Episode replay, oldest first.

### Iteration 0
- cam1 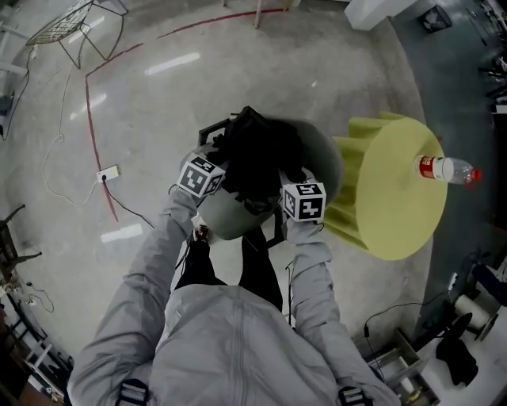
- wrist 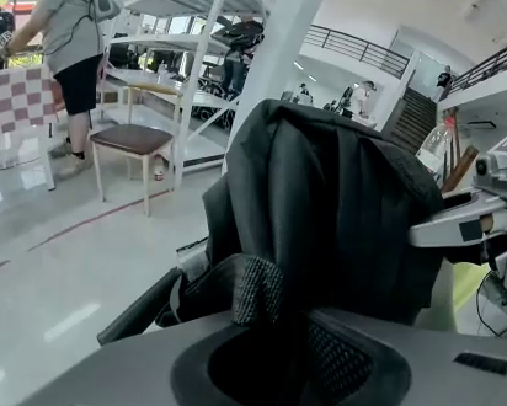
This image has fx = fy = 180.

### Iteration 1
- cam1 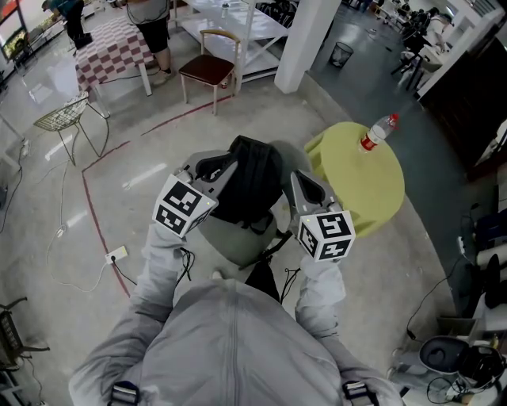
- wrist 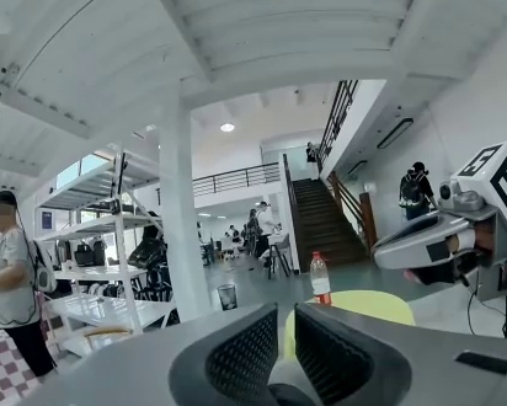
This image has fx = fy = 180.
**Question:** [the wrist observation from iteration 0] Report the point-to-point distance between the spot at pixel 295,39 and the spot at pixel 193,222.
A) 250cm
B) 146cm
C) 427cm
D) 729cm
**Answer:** B) 146cm

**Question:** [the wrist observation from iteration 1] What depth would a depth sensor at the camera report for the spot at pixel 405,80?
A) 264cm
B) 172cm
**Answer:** B) 172cm

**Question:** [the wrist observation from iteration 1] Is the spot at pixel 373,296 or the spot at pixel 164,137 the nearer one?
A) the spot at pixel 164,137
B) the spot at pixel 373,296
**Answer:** B) the spot at pixel 373,296

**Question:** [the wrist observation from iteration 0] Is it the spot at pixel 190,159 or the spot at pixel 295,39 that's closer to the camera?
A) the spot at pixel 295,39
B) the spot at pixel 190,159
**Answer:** A) the spot at pixel 295,39

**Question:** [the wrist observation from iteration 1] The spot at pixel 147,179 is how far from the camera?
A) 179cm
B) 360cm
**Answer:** A) 179cm

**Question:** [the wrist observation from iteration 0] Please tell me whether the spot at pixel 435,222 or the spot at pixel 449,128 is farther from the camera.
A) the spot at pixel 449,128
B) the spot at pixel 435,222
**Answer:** A) the spot at pixel 449,128

